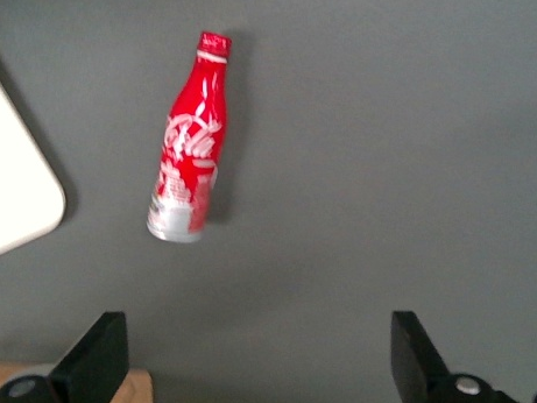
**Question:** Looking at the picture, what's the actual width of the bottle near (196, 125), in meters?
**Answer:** 0.048 m

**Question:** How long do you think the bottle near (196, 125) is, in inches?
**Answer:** 7.2 in

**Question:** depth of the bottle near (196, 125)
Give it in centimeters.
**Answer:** 37.6 cm

